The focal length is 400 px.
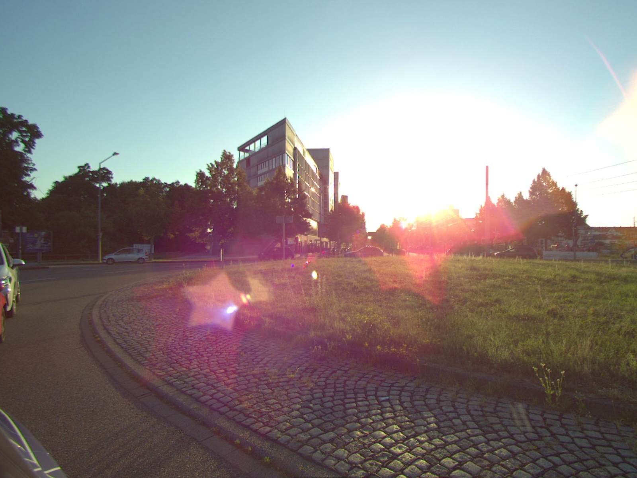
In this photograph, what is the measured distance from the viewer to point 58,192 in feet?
209

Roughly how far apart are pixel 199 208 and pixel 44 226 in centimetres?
1984

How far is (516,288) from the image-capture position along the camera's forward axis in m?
9.71

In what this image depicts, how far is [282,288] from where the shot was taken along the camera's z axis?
36.3 feet

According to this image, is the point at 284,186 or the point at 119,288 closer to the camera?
the point at 119,288

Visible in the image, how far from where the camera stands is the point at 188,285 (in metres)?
12.0

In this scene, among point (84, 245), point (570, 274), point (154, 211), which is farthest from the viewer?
point (84, 245)

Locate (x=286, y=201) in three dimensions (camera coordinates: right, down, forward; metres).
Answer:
(-4.29, -5.01, 54.76)

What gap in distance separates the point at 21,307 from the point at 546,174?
2944 inches

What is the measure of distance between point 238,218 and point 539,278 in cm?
4005

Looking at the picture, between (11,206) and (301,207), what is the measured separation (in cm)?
3173

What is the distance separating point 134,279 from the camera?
17.8m

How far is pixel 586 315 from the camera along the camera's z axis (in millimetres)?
6200

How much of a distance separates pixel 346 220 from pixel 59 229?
46.4 metres

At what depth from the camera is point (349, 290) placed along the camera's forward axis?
10.3 metres

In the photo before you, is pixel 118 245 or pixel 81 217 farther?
pixel 118 245

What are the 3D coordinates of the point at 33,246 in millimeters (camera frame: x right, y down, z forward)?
(-34094, 842, 49102)

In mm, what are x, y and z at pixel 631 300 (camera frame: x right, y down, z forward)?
(6226, 1181, 7660)

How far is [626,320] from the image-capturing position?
5775 mm

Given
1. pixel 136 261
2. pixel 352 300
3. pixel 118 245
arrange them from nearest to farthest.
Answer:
pixel 352 300, pixel 136 261, pixel 118 245

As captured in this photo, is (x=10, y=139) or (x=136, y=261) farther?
(x=10, y=139)

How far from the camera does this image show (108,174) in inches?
2882

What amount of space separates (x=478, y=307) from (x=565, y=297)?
240cm
